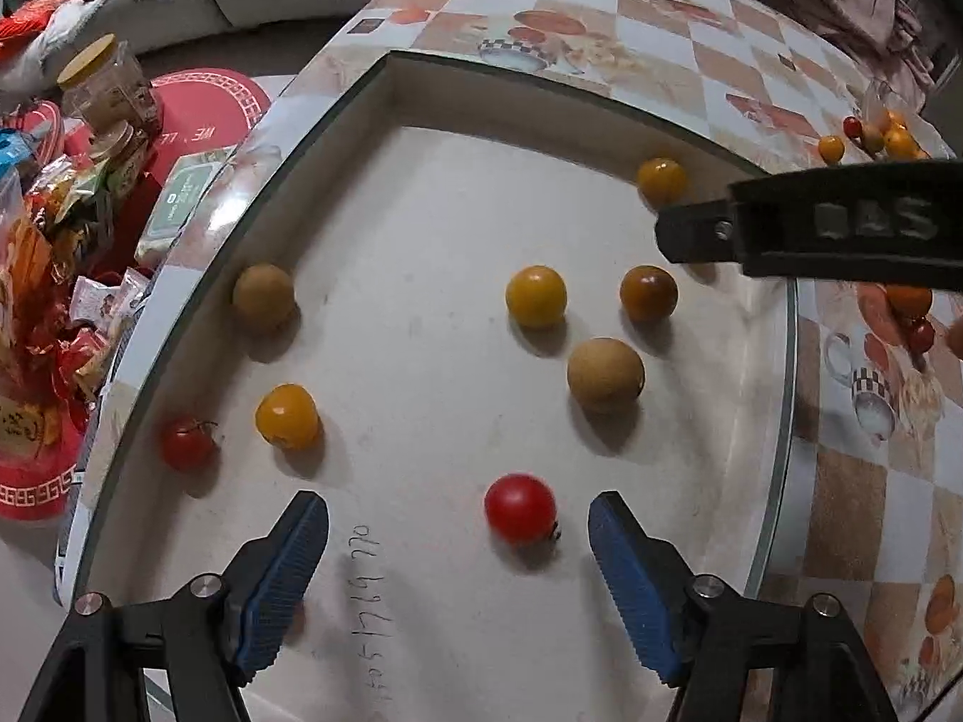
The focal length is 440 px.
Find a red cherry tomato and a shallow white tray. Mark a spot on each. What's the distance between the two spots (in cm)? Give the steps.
Red cherry tomato: at (519, 508), depth ≈ 12.5 cm
Shallow white tray: at (425, 608), depth ≈ 13.1 cm
Difference in the image plane ≈ 4.7 cm
Depth difference = 13.1 - 12.5 = 0.6 cm
Distance = √(difference in the image plane² + depth difference²) = √(4.7² + 0.6²) = 4.7 cm
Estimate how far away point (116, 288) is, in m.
0.34
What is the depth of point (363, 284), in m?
0.17
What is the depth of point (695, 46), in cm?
23.9
